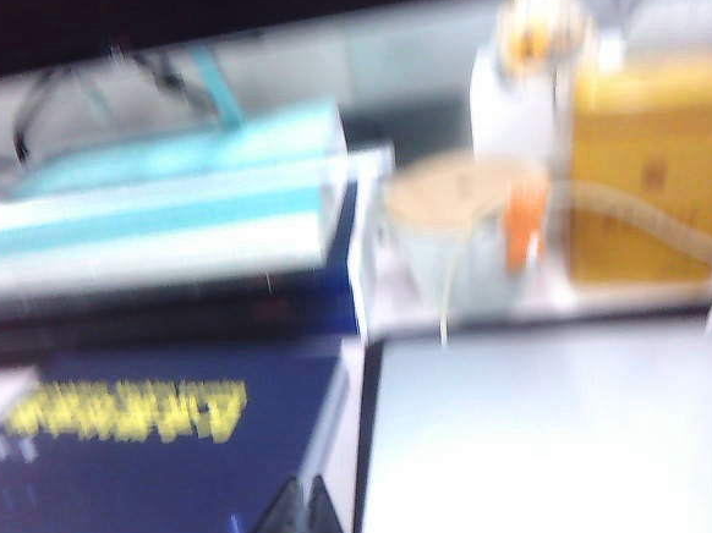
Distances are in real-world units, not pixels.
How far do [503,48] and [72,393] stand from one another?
0.348 meters

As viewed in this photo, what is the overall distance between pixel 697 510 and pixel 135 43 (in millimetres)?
398

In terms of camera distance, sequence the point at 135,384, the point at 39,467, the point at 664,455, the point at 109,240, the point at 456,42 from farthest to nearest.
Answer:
the point at 456,42 → the point at 109,240 → the point at 135,384 → the point at 39,467 → the point at 664,455

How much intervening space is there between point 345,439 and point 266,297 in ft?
0.371

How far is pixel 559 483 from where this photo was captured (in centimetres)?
22.2

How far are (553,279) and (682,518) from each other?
0.197 m

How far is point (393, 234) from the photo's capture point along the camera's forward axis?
358mm

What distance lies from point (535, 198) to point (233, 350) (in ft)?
0.662

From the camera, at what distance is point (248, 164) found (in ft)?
1.325

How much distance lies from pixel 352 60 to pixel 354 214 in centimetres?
20.7

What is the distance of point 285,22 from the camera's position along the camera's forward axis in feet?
1.195

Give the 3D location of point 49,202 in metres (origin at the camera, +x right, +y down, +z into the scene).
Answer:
(-0.211, -0.044, 0.388)

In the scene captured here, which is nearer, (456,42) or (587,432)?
(587,432)

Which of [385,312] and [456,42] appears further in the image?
[456,42]

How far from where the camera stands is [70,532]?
0.247 metres

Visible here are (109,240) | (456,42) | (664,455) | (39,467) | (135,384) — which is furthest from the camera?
(456,42)

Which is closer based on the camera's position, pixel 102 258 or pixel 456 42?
pixel 102 258

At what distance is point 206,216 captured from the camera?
37.3 centimetres

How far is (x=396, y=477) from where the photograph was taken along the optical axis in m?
0.238

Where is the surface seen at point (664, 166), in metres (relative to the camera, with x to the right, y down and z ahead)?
(0.173, -0.056, 0.312)

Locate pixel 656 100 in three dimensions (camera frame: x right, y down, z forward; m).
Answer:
(0.159, -0.088, 0.295)

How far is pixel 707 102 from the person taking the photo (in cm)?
28.9

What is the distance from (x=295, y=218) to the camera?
368 millimetres
